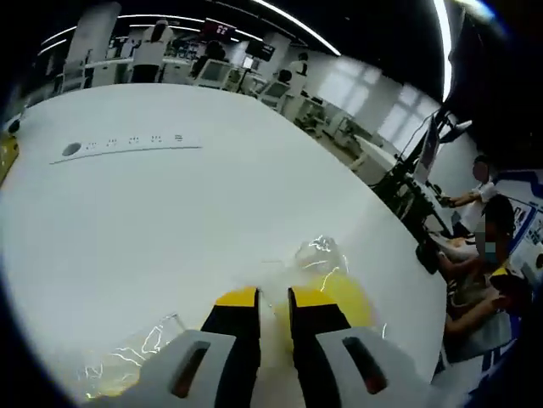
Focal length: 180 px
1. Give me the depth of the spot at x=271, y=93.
Its depth is about 247.4 cm.
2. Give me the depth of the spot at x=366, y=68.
Its depth is about 327.3 cm.
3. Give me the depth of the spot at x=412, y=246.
Its depth is about 36.4 cm.
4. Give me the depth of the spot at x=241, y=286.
Its depth is about 14.6 cm.
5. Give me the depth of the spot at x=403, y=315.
Its depth is about 18.2 cm.
